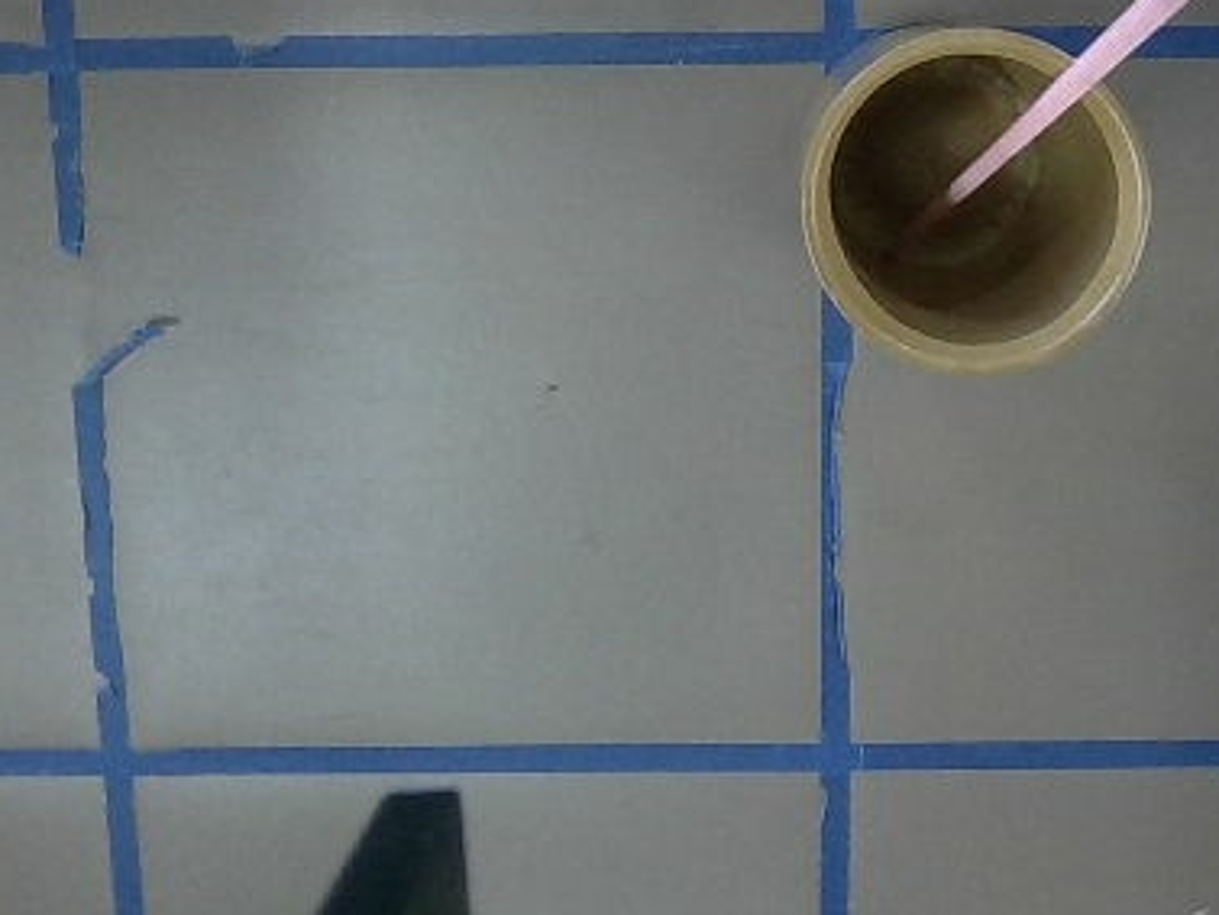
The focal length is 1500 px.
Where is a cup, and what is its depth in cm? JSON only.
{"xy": [1007, 286], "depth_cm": 42.7}
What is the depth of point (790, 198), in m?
0.480
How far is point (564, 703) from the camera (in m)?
0.509
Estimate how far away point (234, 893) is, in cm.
52.1
